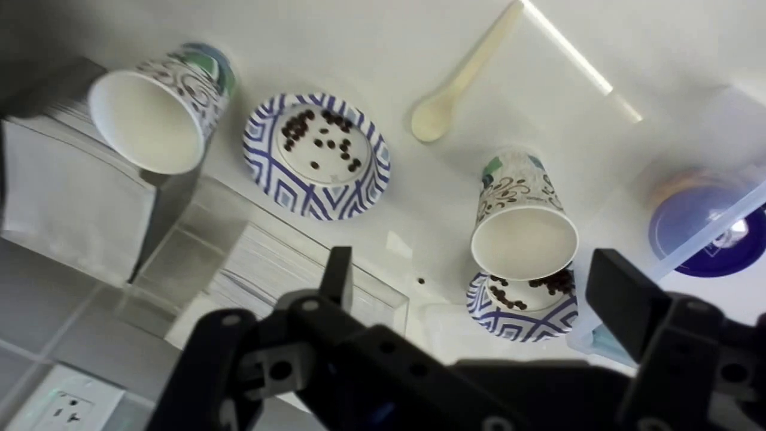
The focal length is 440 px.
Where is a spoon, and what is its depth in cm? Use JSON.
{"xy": [432, 115], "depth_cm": 42.0}
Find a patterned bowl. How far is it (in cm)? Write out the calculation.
Pixel: (318, 159)
Opposite edges: (244, 158), (389, 155)
Apparent size = √((389 - 244)² + (158 - 155)²) = 145 px
Real size ≈ 15.2 cm
Distance = focal length · real size / apparent size = 440 · 15.2 / 145 = 46.1 cm
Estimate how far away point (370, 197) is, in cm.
45.7
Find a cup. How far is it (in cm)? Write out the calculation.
Pixel: (158, 103)
Opposite edges: (105, 138), (234, 89)
Apparent size = √((234 - 105)² + (138 - 89)²) = 138 px
Real size ≈ 11.5 cm
Distance = focal length · real size / apparent size = 440 · 11.5 / 138 = 36.7 cm
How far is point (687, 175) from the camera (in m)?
0.408
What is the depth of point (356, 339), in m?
0.093
